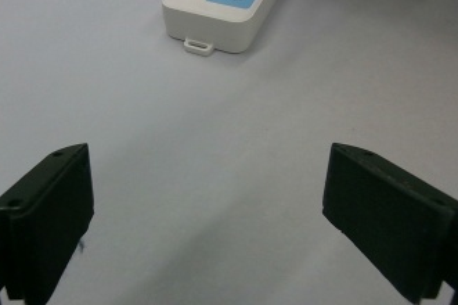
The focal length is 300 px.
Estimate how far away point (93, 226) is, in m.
0.159
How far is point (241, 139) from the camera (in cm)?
18.2
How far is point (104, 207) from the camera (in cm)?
16.6
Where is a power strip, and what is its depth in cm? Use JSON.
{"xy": [216, 3], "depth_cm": 21.2}
